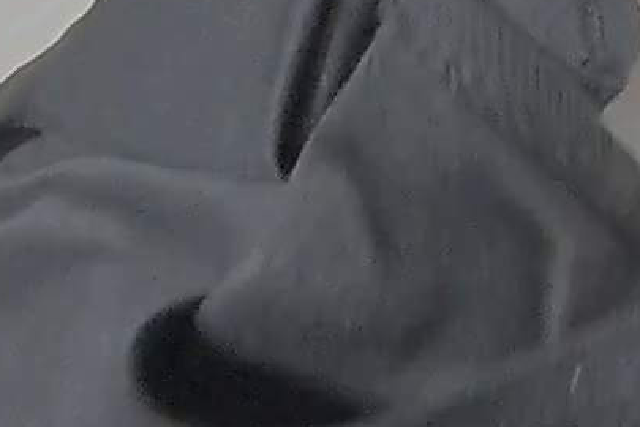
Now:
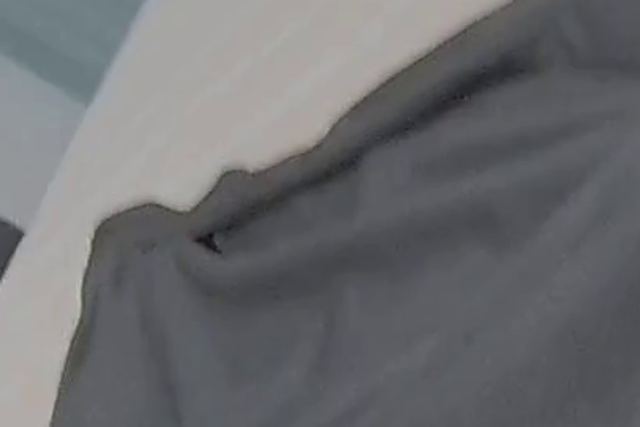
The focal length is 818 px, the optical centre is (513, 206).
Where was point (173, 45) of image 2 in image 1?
out of view
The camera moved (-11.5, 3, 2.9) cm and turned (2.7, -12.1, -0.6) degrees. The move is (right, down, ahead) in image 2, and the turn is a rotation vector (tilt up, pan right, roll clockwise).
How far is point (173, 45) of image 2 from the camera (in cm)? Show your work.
Match in image 1: out of view, so can't triangulate
Depth by eye ~ 74.7 cm
